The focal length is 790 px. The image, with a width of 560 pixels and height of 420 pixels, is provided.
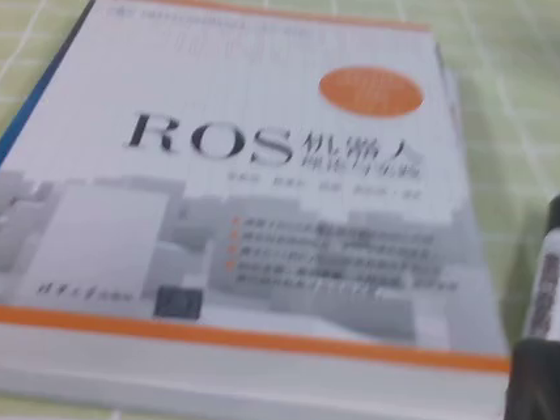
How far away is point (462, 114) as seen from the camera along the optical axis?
45.9 cm

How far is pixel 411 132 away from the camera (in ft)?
1.194

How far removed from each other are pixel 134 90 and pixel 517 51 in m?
0.284

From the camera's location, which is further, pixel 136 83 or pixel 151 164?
pixel 136 83

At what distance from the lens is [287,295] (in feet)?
0.898

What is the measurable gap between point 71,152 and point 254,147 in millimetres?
77

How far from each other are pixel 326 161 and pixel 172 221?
7.7cm

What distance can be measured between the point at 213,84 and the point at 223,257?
126mm

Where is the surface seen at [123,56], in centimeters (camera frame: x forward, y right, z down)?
(40.0, -7.8, -7.7)

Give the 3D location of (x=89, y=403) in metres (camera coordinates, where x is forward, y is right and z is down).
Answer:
(0.267, -0.064, 0.066)

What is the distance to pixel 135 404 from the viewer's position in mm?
265

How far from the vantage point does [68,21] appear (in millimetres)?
506

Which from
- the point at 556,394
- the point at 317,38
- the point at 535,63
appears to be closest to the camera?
the point at 556,394

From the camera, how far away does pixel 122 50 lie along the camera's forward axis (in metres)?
0.406

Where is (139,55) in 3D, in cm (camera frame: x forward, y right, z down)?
(40.2, -7.1, -7.8)

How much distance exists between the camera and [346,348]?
0.851 ft

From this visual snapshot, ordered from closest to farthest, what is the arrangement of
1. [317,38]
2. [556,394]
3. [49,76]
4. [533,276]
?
[556,394] < [533,276] < [49,76] < [317,38]

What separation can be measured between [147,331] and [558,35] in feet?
1.387

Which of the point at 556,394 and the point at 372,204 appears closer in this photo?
the point at 556,394

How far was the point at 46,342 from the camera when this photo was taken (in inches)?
10.10

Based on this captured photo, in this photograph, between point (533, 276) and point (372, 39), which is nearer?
point (533, 276)

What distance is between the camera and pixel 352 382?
10.15 inches

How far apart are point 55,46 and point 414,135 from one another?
0.770 ft
